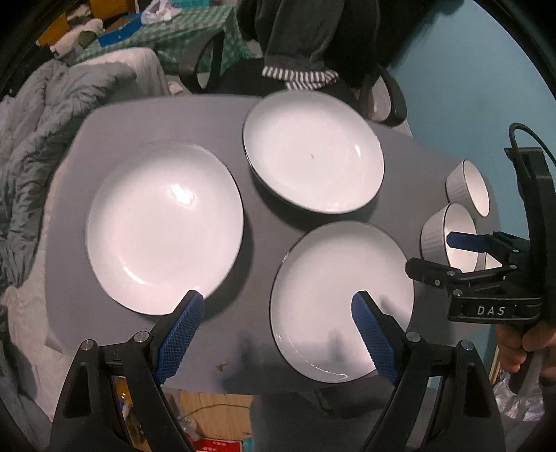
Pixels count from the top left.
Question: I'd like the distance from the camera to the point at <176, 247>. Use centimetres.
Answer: 19.6 centimetres

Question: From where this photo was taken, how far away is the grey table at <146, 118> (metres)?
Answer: 0.216 metres

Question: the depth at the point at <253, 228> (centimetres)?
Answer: 21.5 centimetres

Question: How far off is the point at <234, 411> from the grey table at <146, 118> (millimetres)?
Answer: 1109 millimetres

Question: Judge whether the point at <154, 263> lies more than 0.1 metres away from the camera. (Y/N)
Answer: Y

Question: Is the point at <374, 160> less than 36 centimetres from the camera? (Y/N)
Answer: Y

